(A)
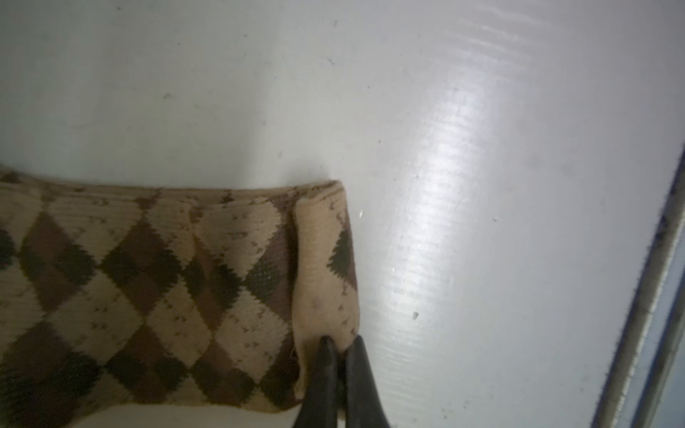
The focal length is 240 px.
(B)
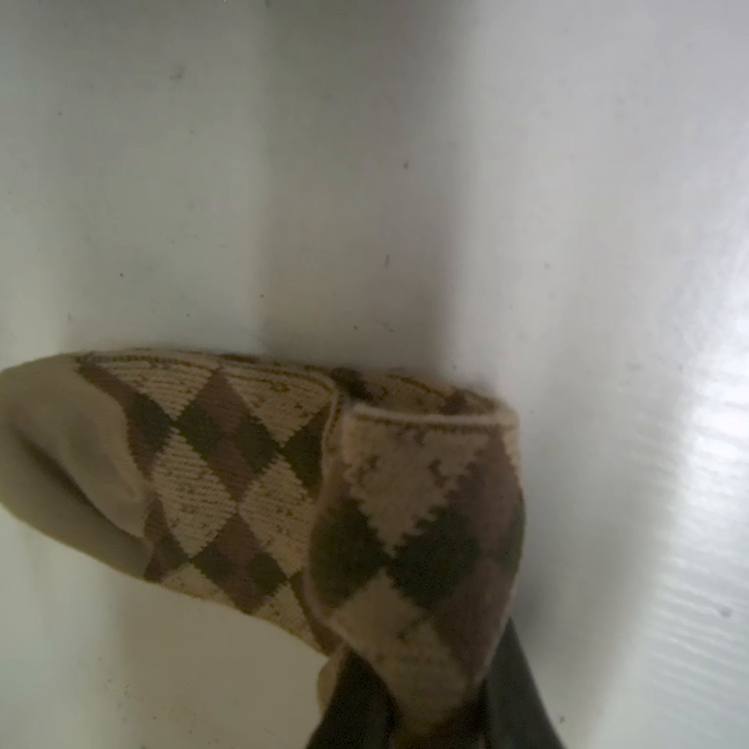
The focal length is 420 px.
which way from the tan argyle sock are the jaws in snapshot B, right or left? Right
